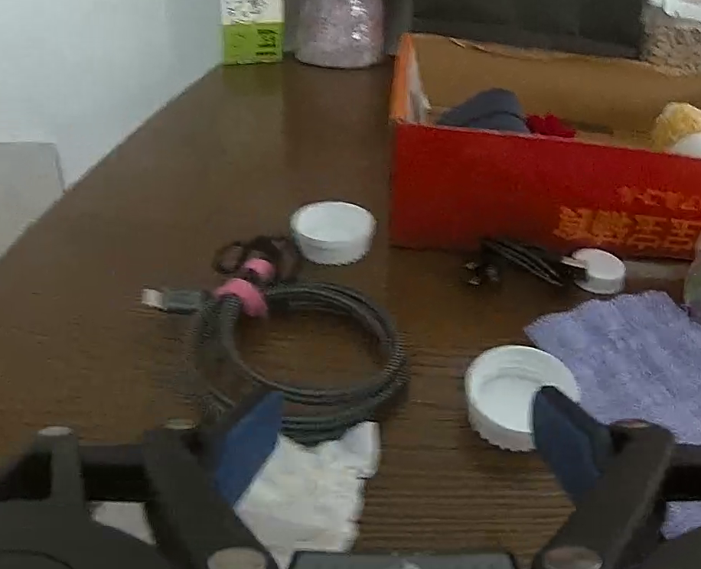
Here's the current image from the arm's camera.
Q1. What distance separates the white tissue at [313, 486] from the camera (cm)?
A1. Estimated at 18 cm.

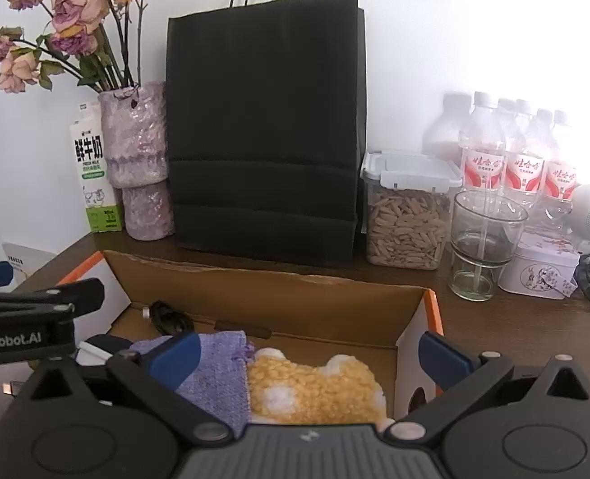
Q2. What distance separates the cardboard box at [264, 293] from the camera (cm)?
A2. Estimated at 29 cm.

